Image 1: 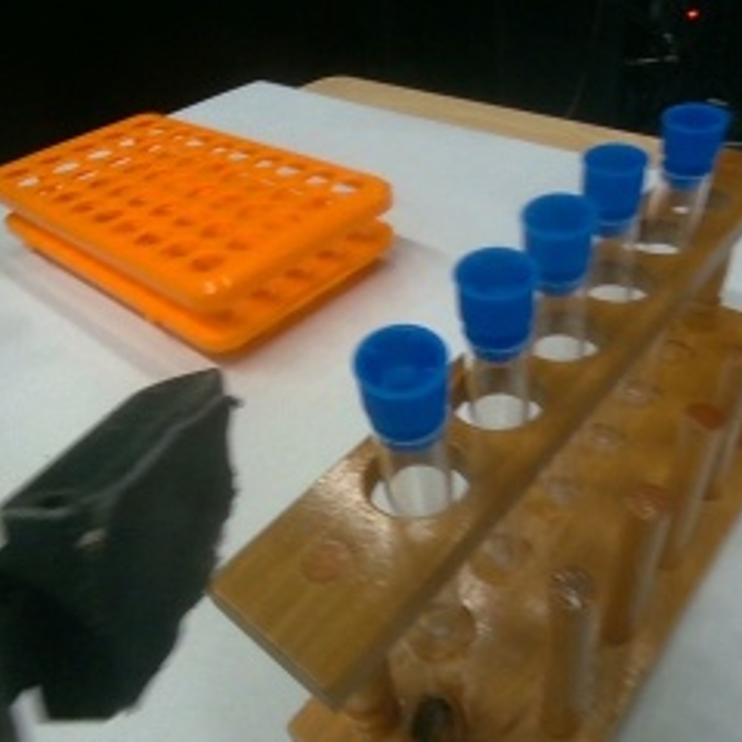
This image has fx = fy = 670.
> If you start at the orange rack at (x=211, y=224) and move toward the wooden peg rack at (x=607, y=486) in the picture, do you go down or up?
Down
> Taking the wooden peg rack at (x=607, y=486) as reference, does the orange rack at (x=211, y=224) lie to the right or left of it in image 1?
Left
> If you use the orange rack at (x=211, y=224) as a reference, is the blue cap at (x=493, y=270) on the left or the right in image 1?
Right
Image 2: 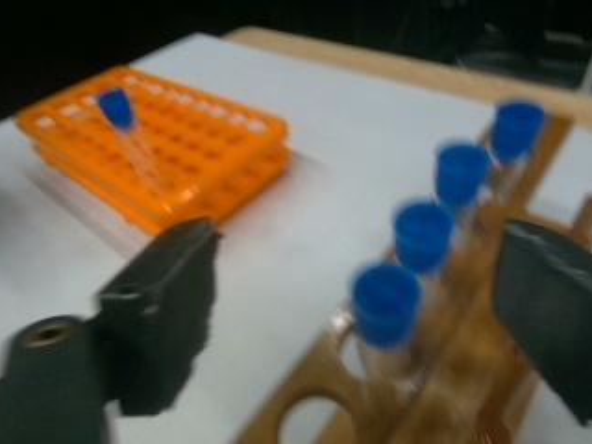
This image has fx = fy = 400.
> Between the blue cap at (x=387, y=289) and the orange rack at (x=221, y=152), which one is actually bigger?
The orange rack
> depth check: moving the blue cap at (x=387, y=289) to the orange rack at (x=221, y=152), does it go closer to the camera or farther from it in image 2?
Farther
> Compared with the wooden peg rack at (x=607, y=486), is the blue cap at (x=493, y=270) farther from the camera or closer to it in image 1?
Closer
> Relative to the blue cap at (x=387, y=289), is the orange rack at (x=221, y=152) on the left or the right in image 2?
Left
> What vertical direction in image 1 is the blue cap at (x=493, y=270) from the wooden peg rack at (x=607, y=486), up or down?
Up
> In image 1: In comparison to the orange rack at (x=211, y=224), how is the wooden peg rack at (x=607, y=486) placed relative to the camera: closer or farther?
Closer
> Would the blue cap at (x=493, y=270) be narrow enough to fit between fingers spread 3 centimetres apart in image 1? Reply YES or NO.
YES
